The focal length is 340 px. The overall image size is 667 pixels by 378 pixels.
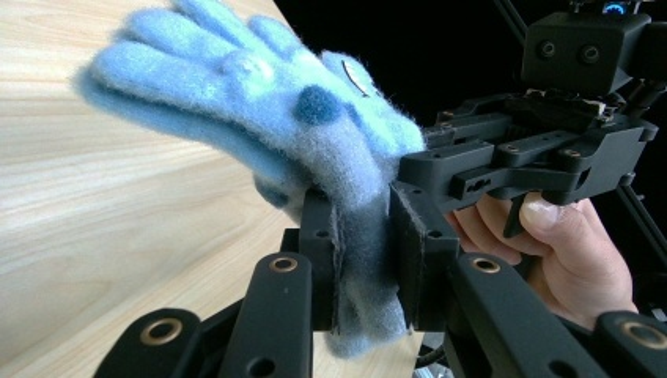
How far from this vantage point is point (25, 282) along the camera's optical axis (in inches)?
6.31

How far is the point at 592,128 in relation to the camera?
14.1cm

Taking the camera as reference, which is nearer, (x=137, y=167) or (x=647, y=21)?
(x=647, y=21)

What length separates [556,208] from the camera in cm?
15.5

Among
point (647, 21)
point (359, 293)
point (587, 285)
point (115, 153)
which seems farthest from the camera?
point (115, 153)

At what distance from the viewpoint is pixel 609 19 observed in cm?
15.4

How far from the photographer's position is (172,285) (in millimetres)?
212

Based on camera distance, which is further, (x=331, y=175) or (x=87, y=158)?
(x=87, y=158)

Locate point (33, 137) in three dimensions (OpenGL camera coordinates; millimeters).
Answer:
(-171, 29, -193)

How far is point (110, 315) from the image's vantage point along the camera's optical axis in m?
0.179

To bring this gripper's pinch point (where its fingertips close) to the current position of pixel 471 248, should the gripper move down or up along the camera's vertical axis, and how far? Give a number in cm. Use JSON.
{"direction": "down", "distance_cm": 3.1}

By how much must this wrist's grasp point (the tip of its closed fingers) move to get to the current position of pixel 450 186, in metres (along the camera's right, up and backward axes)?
(0.031, 0.007, -0.007)

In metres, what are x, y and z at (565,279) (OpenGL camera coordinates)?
(0.135, -0.053, -0.195)

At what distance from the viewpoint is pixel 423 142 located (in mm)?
131

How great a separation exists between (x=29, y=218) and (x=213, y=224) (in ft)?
0.353

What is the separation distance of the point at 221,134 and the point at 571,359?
0.079 meters

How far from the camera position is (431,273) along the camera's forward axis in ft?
0.217

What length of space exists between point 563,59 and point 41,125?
0.952 ft

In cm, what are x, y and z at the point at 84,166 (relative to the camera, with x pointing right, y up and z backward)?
(-15.2, 1.4, -20.7)

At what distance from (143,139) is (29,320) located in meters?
0.133

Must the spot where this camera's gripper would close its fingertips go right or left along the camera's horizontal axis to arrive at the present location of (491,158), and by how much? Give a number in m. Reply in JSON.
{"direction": "right", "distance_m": 0.049}

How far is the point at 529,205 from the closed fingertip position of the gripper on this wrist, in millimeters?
88

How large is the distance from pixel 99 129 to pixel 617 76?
11.58 inches

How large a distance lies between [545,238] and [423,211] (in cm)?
12.2

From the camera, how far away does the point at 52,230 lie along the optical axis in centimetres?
17.8

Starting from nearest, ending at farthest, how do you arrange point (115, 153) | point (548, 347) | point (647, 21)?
1. point (548, 347)
2. point (647, 21)
3. point (115, 153)

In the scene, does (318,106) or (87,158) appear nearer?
(318,106)
